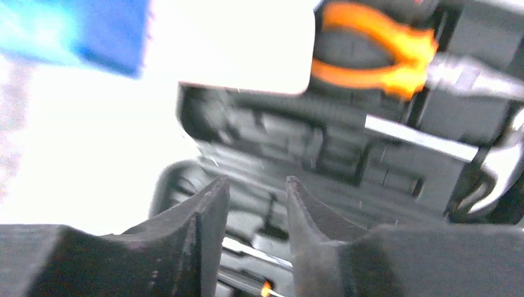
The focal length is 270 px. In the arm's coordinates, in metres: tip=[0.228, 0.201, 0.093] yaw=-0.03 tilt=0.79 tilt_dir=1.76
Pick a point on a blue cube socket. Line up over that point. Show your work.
Blue cube socket: pixel (73, 32)
Going straight down, the gripper lands at: (275, 165)
Offset right in the image ~ -0.082 m
Offset up in the image ~ 0.076 m
Image right, in the arm's axes = (cos(yaw), sin(yaw)) = (cos(-0.03), sin(-0.03)) = (1.000, -0.030)
Image up, in the arm's axes = (-sin(yaw), cos(yaw)) = (0.030, 1.000)
Move = offset right * image right + offset up * image up = -0.082 * (1.000, -0.030) + 0.076 * (0.030, 1.000) = (-0.080, 0.078) m
Target = tip + move = (0.228, 0.201) + (-0.080, 0.078) = (0.148, 0.279) m
Distance to move = sqrt((-0.080)**2 + 0.078**2) = 0.112 m
Lined up already (within 0.02 m)? 0.112 >= 0.02, so no
